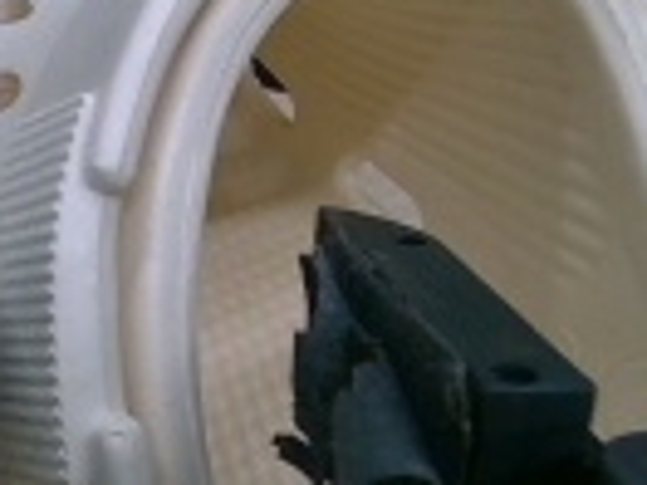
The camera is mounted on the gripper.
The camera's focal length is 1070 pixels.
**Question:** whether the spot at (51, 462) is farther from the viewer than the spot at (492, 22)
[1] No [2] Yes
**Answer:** 1

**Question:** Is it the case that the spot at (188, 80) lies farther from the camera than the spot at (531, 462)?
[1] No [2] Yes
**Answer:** 2

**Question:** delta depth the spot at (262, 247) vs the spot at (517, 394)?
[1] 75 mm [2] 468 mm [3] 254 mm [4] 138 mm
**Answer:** 4

